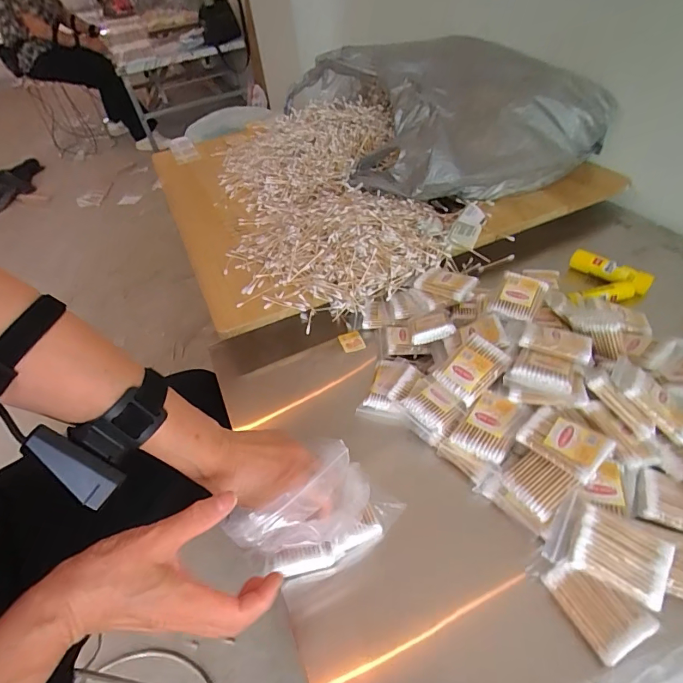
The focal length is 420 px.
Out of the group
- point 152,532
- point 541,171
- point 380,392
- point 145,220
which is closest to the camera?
point 152,532

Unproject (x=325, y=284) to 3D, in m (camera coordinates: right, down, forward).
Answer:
(-0.022, -0.083, 0.606)

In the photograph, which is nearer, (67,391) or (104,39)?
(67,391)

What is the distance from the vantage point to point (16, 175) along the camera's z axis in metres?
2.144

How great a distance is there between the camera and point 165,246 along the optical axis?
167.3 cm

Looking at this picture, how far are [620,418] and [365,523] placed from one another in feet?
0.913

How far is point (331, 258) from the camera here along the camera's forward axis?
619mm

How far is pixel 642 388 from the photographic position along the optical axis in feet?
1.423

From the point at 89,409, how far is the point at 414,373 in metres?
0.346

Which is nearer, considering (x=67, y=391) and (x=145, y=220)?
(x=67, y=391)

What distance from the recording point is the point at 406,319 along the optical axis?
60.0 centimetres

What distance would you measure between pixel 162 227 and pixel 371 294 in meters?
1.414

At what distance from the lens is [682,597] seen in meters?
0.352

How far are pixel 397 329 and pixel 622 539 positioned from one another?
0.344 metres

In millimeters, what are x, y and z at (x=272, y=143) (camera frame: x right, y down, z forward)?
(-146, -417, 889)

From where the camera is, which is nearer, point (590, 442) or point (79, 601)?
point (79, 601)

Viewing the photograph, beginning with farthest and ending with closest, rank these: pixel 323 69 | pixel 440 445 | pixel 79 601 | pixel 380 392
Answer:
pixel 323 69 > pixel 380 392 > pixel 440 445 > pixel 79 601

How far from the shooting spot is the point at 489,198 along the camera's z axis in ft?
2.367

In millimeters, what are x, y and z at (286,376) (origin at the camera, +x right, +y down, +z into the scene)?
(-88, 55, 675)

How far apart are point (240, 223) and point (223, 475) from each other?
564 millimetres

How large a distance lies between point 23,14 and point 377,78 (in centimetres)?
219.0

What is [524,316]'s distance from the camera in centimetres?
52.5

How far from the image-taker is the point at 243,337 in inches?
25.24
